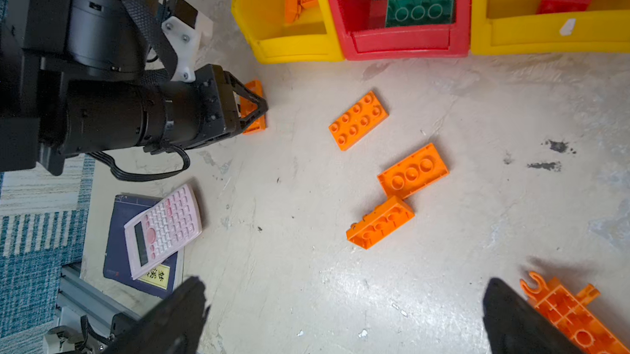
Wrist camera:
Q1. On which side of the gripper's jaws does the orange brick located at (367, 114) appear in the photo, left or right?
A. right
B. left
A1. A

Q2. in the picture, is the calculator down or up relative to the orange brick located at (367, 114)?
A. up
B. down
A2. B

Q3. Moving the calculator toward the orange brick located at (367, 114): is that a move to the left or to the right in this view?
A. left
B. right
A3. B

Q4. Suppose the gripper extends 9.7 centimetres forward. Do the fingertips end up beyond the point level with the orange brick located at (367, 114)?
A. No
B. Yes
A4. A

Q5. Would the fingertips undershoot the calculator if the gripper advanced 60 centimetres?
A. No
B. Yes
A5. A

